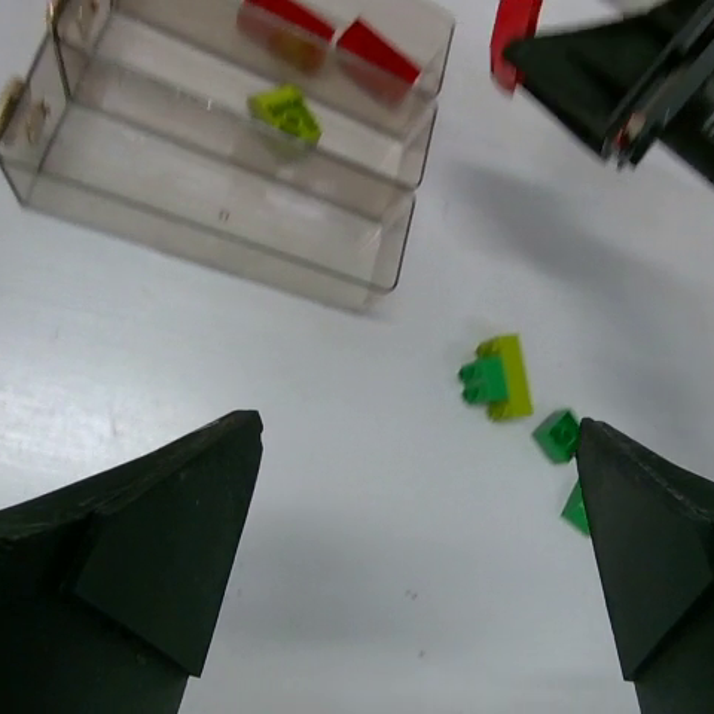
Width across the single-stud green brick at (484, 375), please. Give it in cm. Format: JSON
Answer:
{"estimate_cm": 3.3}
